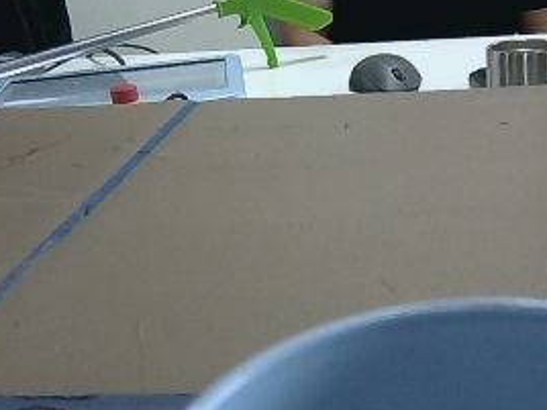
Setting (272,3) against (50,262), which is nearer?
(50,262)

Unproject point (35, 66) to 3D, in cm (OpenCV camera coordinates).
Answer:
(-28.3, -16.7, 115.8)

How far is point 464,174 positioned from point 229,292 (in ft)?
0.564

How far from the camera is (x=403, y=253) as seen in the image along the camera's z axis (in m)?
0.419

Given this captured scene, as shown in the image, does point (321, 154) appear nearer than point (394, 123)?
Yes

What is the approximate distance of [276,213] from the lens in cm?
48.1

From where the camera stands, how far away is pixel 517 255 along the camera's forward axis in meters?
0.404

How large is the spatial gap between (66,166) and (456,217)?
0.845 ft

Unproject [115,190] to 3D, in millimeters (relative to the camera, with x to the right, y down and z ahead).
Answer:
(-88, -8, 541)

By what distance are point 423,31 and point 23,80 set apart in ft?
2.151

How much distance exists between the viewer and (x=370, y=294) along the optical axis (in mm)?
385

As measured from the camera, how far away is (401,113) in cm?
62.9

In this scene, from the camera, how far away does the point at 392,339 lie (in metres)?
0.155

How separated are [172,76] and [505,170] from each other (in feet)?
2.266

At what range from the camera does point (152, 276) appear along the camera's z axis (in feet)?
1.390

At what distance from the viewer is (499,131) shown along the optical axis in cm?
57.5

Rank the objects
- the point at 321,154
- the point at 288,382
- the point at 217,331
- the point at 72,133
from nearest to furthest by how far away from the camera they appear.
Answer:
the point at 288,382, the point at 217,331, the point at 321,154, the point at 72,133

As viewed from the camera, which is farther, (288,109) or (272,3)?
(272,3)

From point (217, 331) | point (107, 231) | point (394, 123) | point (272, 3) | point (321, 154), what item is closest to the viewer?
point (217, 331)

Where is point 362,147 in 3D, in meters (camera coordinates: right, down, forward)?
(0.054, -0.035, 0.570)

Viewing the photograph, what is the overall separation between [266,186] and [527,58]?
0.278 m

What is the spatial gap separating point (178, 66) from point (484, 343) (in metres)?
1.057

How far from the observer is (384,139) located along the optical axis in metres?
0.584
